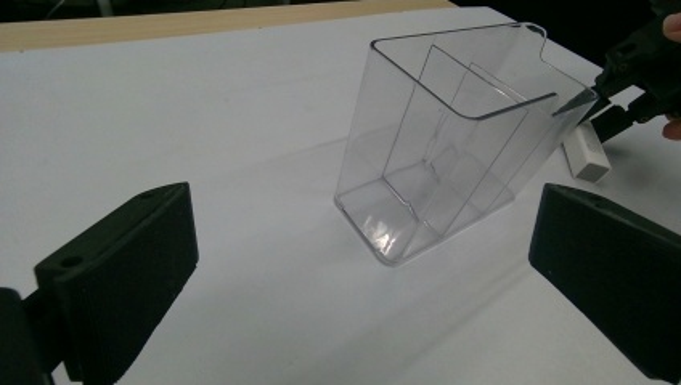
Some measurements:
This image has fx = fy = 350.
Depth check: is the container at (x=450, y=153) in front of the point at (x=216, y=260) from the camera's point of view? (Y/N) Y
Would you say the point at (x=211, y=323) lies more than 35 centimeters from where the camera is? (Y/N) N
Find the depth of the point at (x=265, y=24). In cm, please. Somewhere near 40.9 centimeters.
